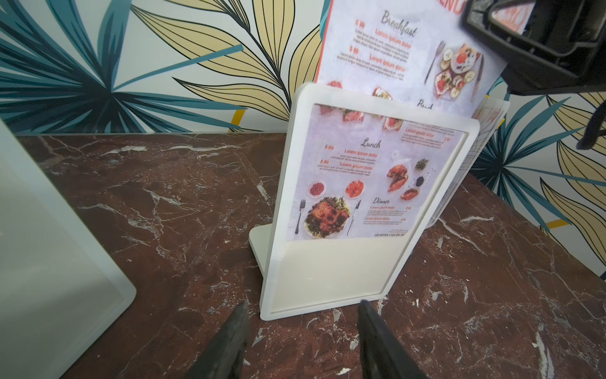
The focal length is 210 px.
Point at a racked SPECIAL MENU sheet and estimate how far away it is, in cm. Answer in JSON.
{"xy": [373, 163], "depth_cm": 16.8}
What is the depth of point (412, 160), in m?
0.174
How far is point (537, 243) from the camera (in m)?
0.485
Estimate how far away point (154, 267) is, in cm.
23.5
